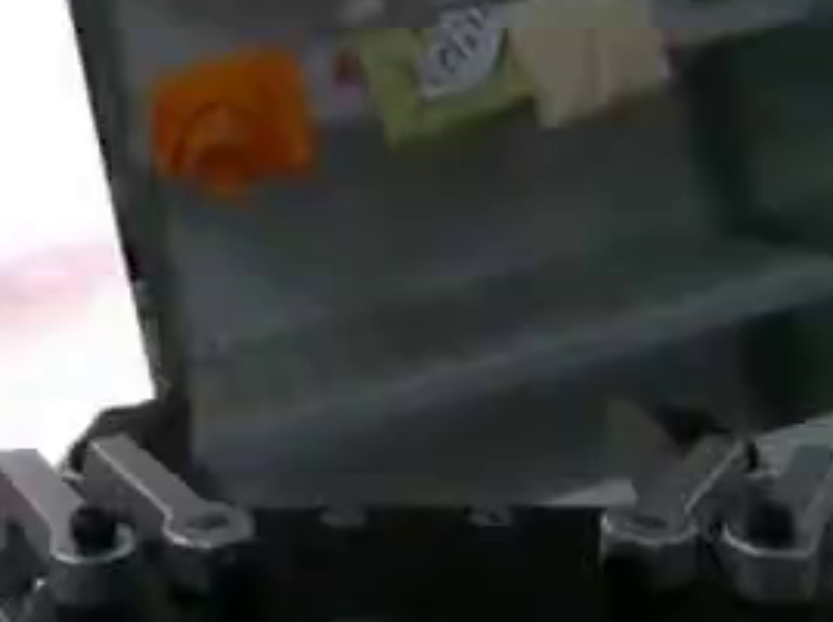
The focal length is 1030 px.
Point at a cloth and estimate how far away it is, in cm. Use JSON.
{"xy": [586, 35], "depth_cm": 125.6}
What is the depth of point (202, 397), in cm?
133.5
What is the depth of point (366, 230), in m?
1.58
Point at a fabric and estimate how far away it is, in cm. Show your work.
Location: (441, 69)
Edges: (369, 95), (510, 48)
Size in pixels = sqrt((510 - 369)^2 + (95 - 48)^2) = 149 px
Physical size ≈ 18.2 cm
Distance from the camera = focal length * physical size / size in pixels = 1030 * 18.2 / 149 = 125.8 cm
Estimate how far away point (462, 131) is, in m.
1.22
